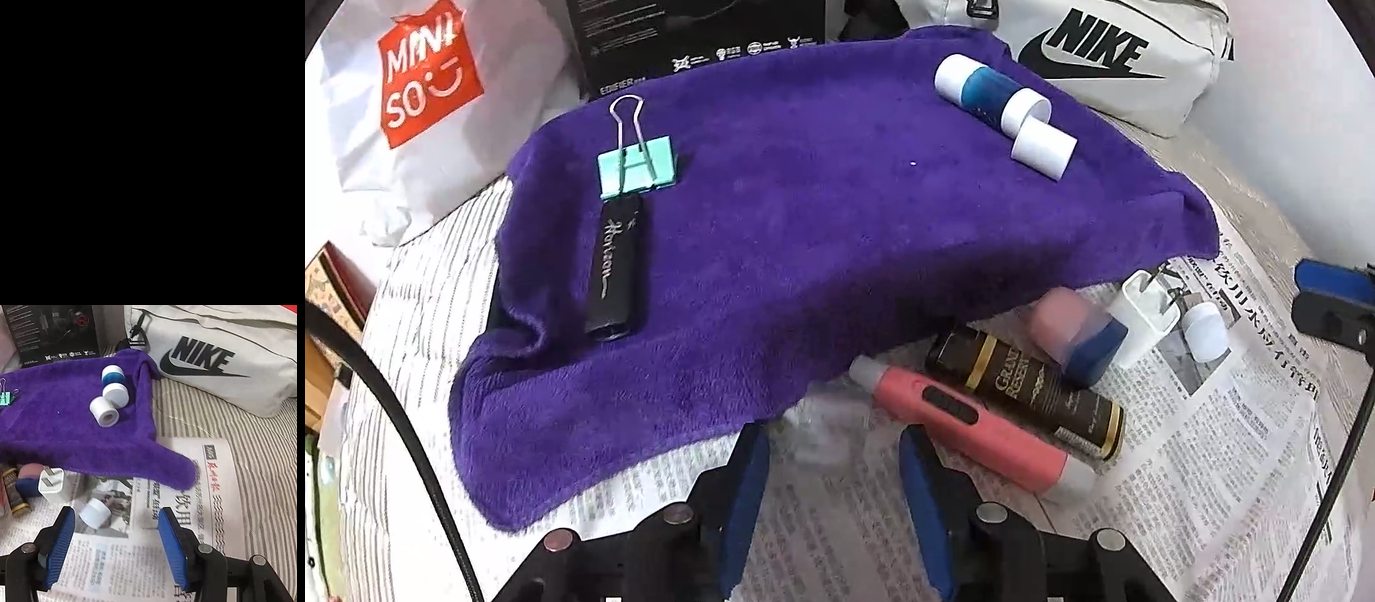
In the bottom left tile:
depth of the teal binder clip at pixel (5,399) ... 28 cm
the white Nike bag at pixel (231,353) depth from viewpoint ... 23 cm
the newspaper at pixel (112,562) depth (from camera) ... 15 cm
farther object (the purple towel at pixel (62,428) | the dark gold-banded tube at pixel (14,493)) ... the purple towel
the small white cap at pixel (95,512) camera range ... 16 cm
range the dark gold-banded tube at pixel (14,493) to the newspaper at pixel (112,562) ... 14 cm
est. distance the white Nike bag at pixel (231,353) to the purple towel at pixel (62,428) ... 26 cm
farther from camera (the blue-and-white tube at pixel (112,379) vs the white charger plug at pixel (51,484)) ... the blue-and-white tube
